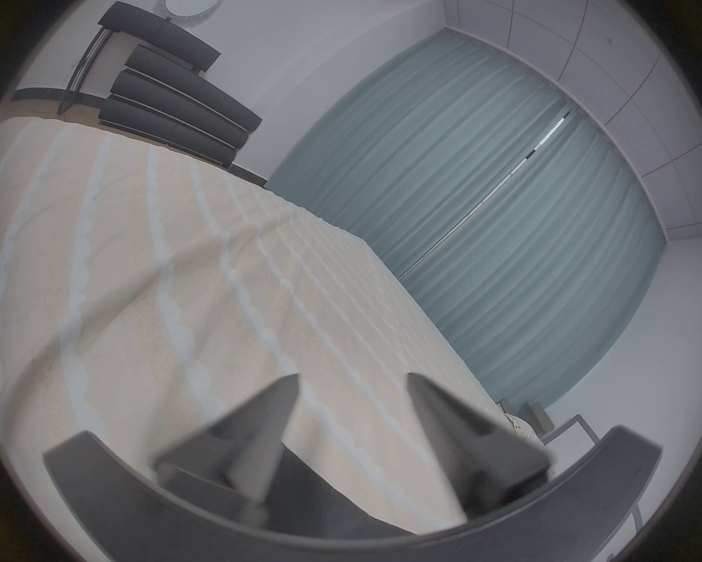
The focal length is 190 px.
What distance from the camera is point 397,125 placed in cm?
130.1

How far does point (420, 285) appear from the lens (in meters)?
1.31

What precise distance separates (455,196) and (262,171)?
178.6cm

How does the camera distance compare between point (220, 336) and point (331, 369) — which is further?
point (331, 369)

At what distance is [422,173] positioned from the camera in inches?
49.68

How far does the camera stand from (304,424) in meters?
0.13

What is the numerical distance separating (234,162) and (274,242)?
1784 mm

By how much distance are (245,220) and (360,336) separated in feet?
0.84

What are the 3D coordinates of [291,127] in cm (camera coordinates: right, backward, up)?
(-56.5, -146.5, 144.9)

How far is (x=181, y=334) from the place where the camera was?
0.340ft

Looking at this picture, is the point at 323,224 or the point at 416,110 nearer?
the point at 323,224

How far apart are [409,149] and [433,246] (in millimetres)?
798

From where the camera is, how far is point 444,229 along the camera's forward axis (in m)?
1.23

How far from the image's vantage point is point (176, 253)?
0.14m

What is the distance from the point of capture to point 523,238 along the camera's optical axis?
1029 millimetres

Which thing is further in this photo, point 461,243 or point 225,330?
point 461,243

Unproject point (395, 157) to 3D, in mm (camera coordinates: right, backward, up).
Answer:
(347, -1328, 971)

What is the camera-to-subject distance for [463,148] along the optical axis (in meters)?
1.13

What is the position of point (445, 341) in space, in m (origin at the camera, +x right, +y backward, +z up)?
(0.490, -0.914, -0.312)

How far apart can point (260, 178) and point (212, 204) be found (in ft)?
6.30

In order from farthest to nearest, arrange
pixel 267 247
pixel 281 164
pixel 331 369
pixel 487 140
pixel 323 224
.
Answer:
pixel 281 164, pixel 487 140, pixel 323 224, pixel 267 247, pixel 331 369

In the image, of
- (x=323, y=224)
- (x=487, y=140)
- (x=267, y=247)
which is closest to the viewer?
(x=267, y=247)

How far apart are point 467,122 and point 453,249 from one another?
3.472ft
